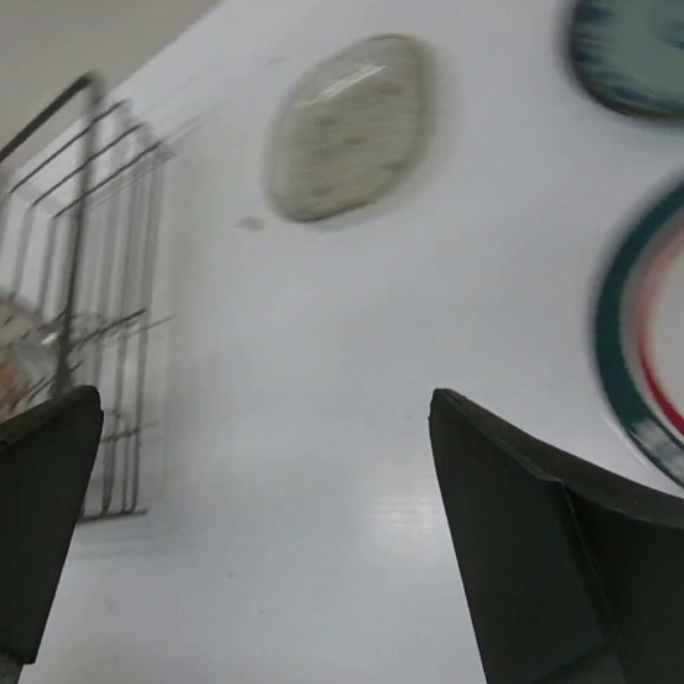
The teal plate at (654, 44) sideways from the fingers: how far?
19.7cm to the right
How far past the fingertips, in the pointing direction, is the teal plate at (654, 44)?
22.4cm
